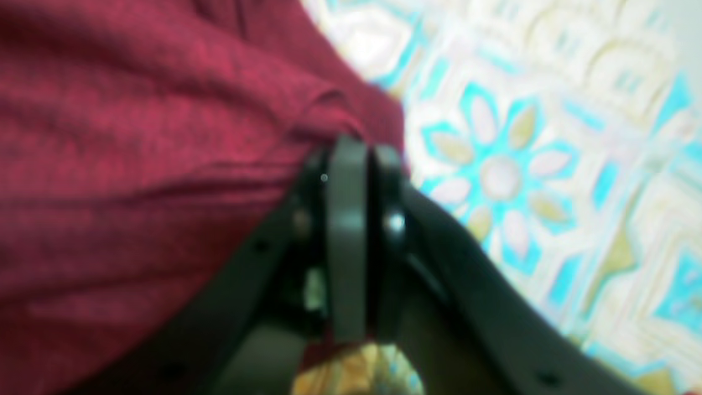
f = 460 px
Question: If I'm looking through this camera, how far away is the surface at (170, 221) (inches)?
Answer: 6.2 in.

Question: Depth to the bench at (517, 182), please. [inches]
Answer: 7.2 in.

Question: What's the camera depth reading for the surface at (560, 199) (inches)?
Answer: 7.2 in.

Question: How far from the camera would you say the surface at (158, 122) is (inches)?
Answer: 6.3 in.

Question: Does the camera see the surface at (485, 283) from a shorter distance than the surface at (689, 356)? Answer yes or no.
Answer: Yes.

Question: How far away from the viewer does the surface at (646, 132) sit (inches)?
Answer: 7.4 in.

Question: The surface at (694, 163) — depth (inches)?
Answer: 7.4 in.

